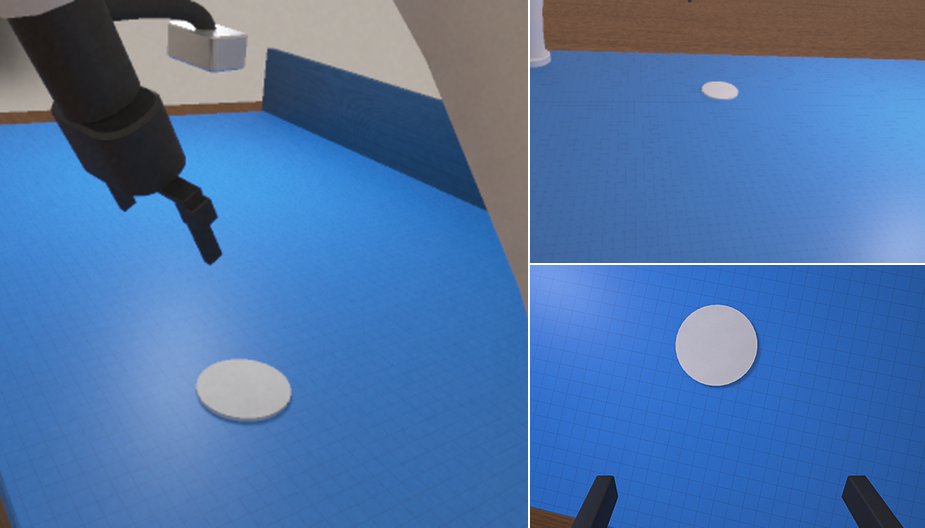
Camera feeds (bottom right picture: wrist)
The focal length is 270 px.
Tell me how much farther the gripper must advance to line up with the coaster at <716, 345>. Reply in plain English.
The axial distance from the jaws to the coaster at <716, 345> is 224 mm.

